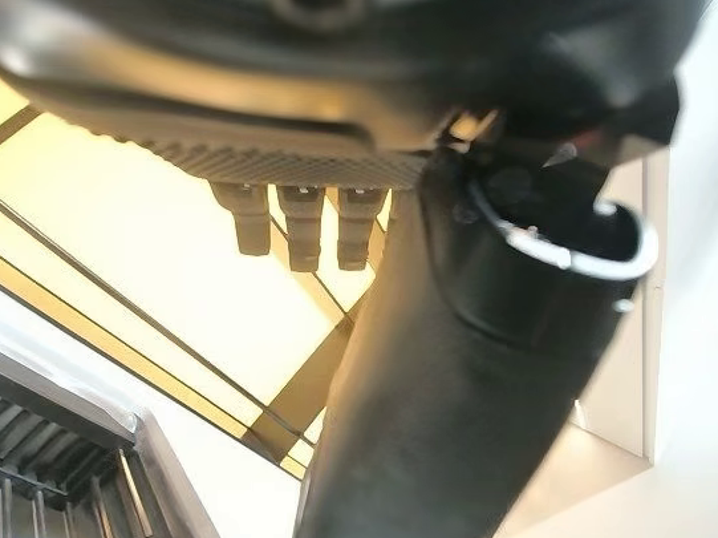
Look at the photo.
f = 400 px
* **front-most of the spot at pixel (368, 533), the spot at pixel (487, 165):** The spot at pixel (487, 165)
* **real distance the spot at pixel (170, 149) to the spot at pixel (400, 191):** 3.9 cm
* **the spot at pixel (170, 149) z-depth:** 6.8 cm
